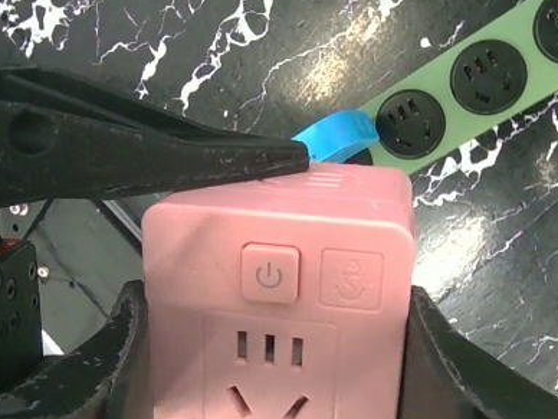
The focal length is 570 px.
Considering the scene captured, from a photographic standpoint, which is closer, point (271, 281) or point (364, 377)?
point (364, 377)

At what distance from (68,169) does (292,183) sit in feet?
0.176

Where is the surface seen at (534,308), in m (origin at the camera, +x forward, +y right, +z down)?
(0.315, 0.146, 0.057)

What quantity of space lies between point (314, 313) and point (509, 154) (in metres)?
0.230

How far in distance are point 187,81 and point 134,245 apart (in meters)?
0.127

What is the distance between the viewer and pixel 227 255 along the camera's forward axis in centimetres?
12.0

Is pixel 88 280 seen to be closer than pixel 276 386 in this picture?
No

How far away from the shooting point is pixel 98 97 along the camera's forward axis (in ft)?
0.495

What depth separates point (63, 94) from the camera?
0.494 ft

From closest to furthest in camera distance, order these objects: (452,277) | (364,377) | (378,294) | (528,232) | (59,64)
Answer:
1. (364,377)
2. (378,294)
3. (528,232)
4. (452,277)
5. (59,64)

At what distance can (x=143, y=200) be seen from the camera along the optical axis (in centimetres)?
41.3

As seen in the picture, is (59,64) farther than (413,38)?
Yes

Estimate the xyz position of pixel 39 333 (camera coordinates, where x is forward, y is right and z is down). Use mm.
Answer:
(173, -73, 38)

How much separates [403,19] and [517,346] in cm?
20.0

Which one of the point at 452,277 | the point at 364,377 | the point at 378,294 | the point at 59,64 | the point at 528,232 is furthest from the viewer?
the point at 59,64

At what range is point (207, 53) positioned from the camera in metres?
0.370

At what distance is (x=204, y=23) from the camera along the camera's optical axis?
1.204 ft

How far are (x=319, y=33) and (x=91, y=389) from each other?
0.960ft

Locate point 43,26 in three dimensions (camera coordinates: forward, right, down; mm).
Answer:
(418, -172, -134)

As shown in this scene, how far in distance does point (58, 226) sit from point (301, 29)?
0.791 feet

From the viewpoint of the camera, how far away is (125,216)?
0.420m

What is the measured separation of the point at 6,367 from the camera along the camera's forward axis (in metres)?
0.151

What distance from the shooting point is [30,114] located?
10.3 cm
